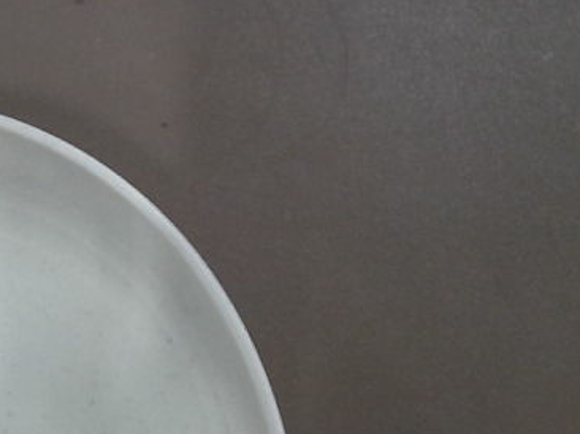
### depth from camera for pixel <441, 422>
0.170 m

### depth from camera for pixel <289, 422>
0.173 m

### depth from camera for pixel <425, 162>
0.181 m

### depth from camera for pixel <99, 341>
0.179 m

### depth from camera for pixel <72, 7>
0.198 m

